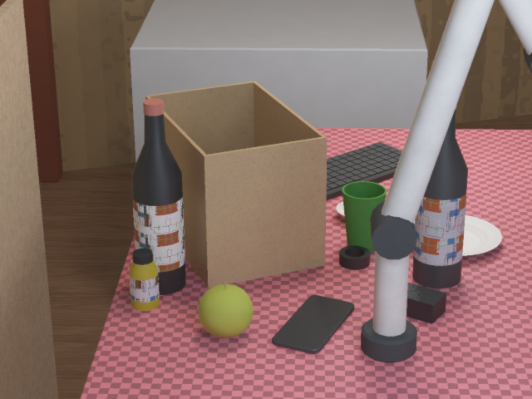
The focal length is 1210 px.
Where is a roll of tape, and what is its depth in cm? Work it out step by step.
Position in the image: (354, 258)
Endpoints: (339, 258), (369, 258)
Apparent span = 369 - 339 = 30 px
Actual span ≈ 4.8 cm
Distance = focal length * actual span / apparent span = 1210 * 4.8 / 30 = 193.6 cm
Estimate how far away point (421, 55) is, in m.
2.96
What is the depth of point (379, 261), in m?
1.64
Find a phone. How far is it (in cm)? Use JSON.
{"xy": [313, 324], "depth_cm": 175.6}
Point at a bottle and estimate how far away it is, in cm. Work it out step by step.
Position in the image: (144, 281)
Endpoints: (142, 248), (145, 310)
Apparent span = sqrt((145 - 142)^2 + (310 - 248)^2) = 62 px
Actual span ≈ 9.3 cm
Distance = focal length * actual span / apparent span = 1210 * 9.3 / 62 = 181.5 cm
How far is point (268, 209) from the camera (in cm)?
186.7
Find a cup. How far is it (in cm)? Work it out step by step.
Position in the image: (361, 210)
Endpoints: (352, 245), (366, 181)
Apparent span = sqrt((366 - 352)^2 + (245 - 181)^2) = 66 px
Actual span ≈ 11.0 cm
Distance = focal length * actual span / apparent span = 1210 * 11.0 / 66 = 201.7 cm
